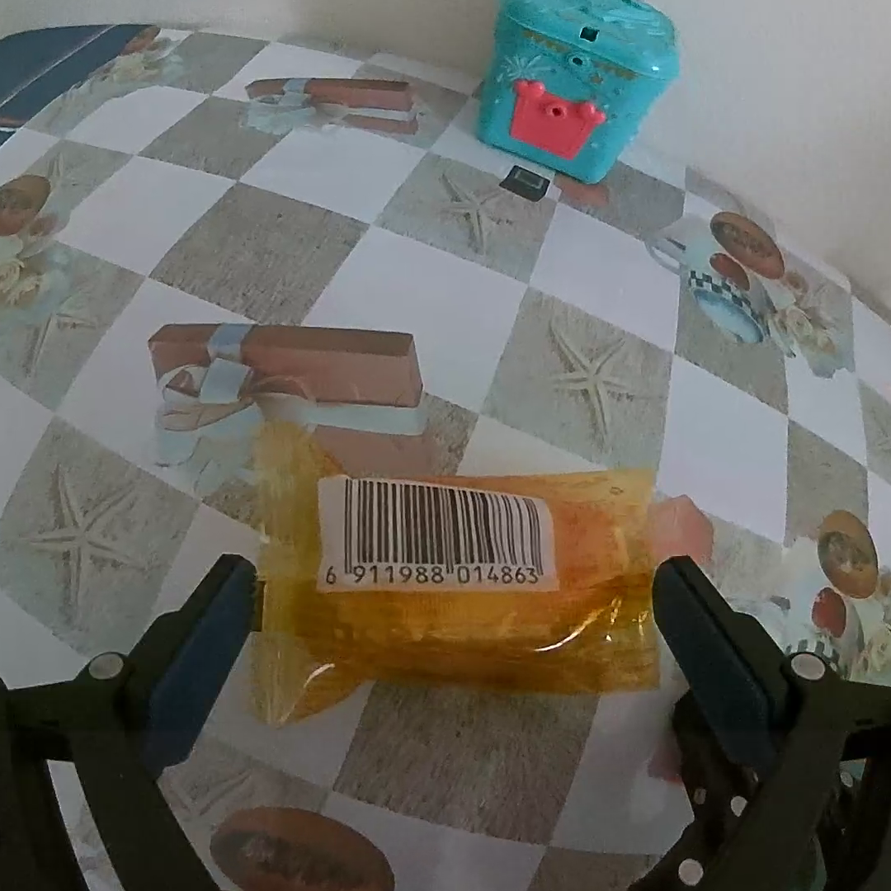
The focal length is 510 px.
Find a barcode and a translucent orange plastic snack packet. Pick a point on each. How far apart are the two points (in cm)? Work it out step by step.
Barcode: at (388, 536), depth ≈ 10.5 cm
Translucent orange plastic snack packet: at (516, 584), depth ≈ 10.6 cm
Offset across the image ≈ 3.0 cm
Depth offset = 10.6 - 10.5 = 0.1 cm
Distance = √(offset across the image² + depth offset²) = √(3.0² + 0.1²) = 3.0 cm
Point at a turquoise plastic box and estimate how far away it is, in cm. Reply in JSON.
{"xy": [585, 59], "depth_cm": 16.0}
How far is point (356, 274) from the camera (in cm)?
17.7
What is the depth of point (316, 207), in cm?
18.8
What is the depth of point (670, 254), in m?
0.221
